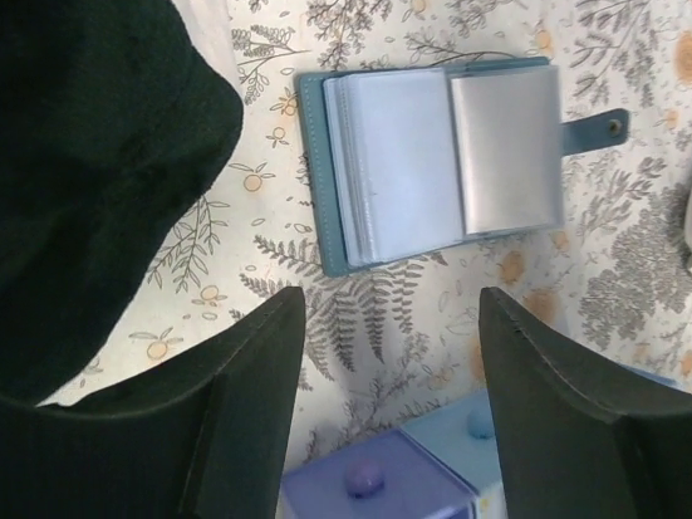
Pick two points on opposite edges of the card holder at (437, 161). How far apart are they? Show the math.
True size ~ 9.9 cm
Edges: (457, 65), (482, 238)
Apparent size = sqrt((482 - 457)**2 + (238 - 65)**2) = 175 px
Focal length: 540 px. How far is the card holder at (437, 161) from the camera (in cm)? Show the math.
Depth = focal length * true size / apparent size = 540 * 9.9 / 175 = 30.5 cm
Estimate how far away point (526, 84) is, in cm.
30.7
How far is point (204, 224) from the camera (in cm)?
25.1
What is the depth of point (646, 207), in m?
0.410
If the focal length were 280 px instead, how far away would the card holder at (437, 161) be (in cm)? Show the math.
Depth = focal length * true size / apparent size = 280 * 9.9 / 175 = 15.8 cm
